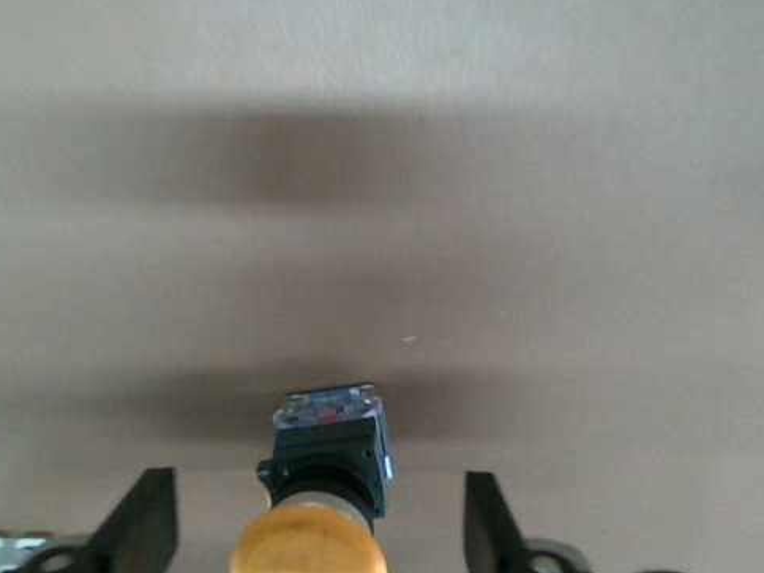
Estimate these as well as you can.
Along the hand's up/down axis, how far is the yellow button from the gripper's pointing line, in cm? down by 0.5
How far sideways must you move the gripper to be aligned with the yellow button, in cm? left by 0.3
